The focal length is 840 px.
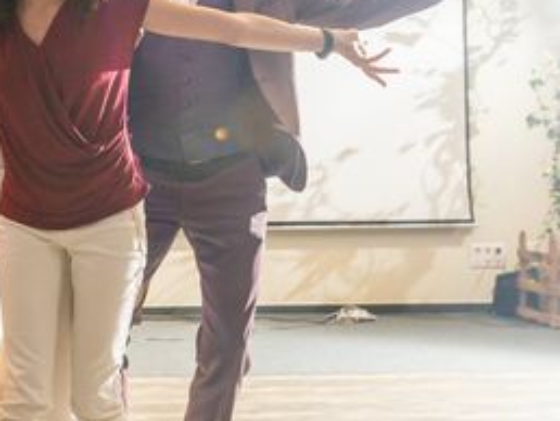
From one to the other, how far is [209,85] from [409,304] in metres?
4.46

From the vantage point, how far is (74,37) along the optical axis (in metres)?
1.55

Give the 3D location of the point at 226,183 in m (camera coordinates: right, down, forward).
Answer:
(-0.14, -0.07, 2.13)

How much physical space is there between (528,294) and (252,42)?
195 inches

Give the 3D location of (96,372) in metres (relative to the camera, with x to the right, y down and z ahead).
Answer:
(-0.36, 0.32, 1.64)

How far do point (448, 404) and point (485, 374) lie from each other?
716 mm

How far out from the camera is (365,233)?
20.7ft

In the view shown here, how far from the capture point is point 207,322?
2.20 m

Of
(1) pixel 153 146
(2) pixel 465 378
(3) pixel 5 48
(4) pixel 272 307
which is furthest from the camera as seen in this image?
(4) pixel 272 307

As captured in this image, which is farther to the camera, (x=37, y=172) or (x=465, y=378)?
(x=465, y=378)

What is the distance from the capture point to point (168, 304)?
19.7 ft

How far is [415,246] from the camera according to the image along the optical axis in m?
6.39

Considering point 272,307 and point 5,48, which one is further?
point 272,307

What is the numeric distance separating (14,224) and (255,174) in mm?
765

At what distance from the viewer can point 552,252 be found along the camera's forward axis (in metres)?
6.02

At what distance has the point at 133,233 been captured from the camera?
1639mm

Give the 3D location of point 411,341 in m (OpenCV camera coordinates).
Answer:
(0.74, 0.77, 5.20)

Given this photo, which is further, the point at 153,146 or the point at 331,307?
the point at 331,307

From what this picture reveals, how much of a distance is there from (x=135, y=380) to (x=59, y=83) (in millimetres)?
2667

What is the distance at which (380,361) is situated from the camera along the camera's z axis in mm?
4577

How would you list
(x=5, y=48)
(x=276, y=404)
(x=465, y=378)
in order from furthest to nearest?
(x=465, y=378), (x=276, y=404), (x=5, y=48)

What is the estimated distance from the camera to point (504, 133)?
649 cm

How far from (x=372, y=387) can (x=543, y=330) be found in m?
2.13
